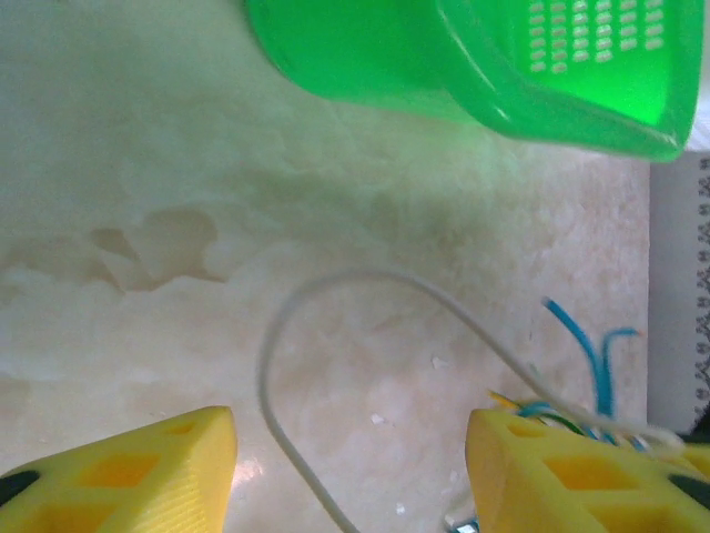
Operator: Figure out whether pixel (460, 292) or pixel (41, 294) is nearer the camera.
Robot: Pixel (41, 294)
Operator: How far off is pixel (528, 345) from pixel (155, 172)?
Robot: 27.6 cm
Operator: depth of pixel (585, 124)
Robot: 13.1 cm
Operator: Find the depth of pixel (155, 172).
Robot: 14.0 cm
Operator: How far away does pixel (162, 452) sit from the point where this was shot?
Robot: 7.1 cm
